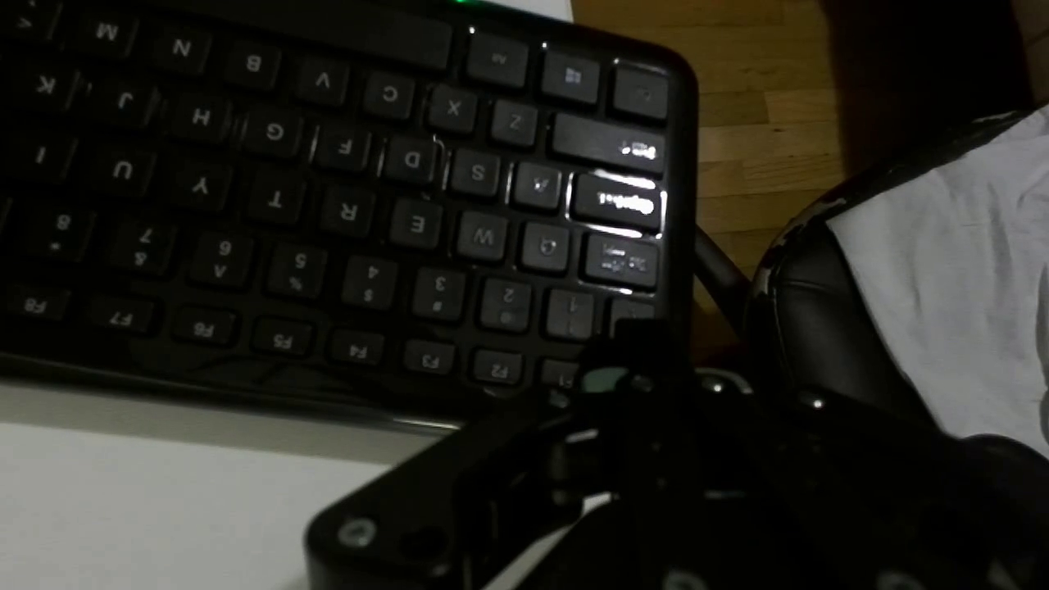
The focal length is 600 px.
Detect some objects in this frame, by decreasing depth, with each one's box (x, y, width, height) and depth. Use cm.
- white cloth: [829, 108, 220, 348]; 54.9 cm
- black leather chair: [694, 112, 333, 313]; 53.1 cm
- black keyboard: [0, 0, 698, 424]; 17.1 cm

